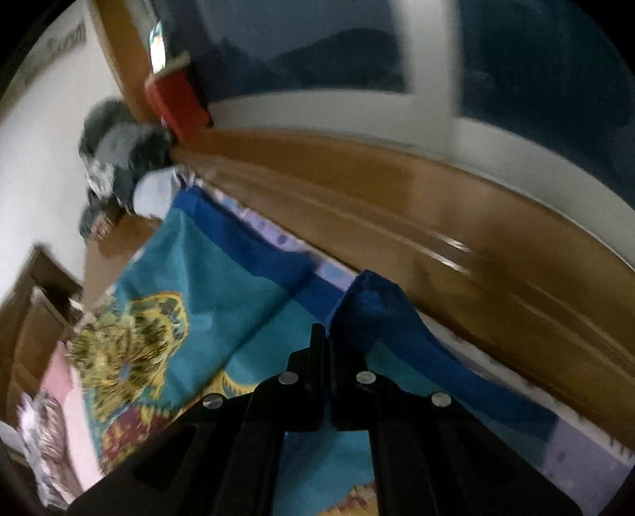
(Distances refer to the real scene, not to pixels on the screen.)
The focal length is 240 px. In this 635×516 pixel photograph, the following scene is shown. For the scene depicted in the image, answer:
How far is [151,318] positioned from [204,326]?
9.8cm

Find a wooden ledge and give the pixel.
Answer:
[456, 246]

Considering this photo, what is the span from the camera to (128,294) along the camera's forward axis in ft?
0.91

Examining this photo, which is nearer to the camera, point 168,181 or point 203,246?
point 203,246

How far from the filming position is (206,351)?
0.677 ft

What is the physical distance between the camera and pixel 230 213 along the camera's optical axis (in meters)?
0.32

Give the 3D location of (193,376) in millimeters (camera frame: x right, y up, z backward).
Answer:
(-125, -105, -195)

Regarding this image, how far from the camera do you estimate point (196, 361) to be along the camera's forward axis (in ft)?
0.67

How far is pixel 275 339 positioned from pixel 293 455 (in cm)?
10.2

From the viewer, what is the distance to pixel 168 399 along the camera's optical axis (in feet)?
0.61

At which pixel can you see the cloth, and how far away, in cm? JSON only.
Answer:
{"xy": [190, 301], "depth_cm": 23.9}

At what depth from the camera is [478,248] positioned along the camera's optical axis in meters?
0.15

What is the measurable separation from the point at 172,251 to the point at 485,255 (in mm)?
362

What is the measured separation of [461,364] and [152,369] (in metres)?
0.30

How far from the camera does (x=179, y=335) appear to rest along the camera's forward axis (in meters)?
0.22

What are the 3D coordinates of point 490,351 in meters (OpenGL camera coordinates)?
(0.134, -0.066, -0.151)

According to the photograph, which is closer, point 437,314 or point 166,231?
point 437,314

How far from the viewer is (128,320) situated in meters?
0.25

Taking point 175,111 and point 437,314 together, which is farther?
point 175,111
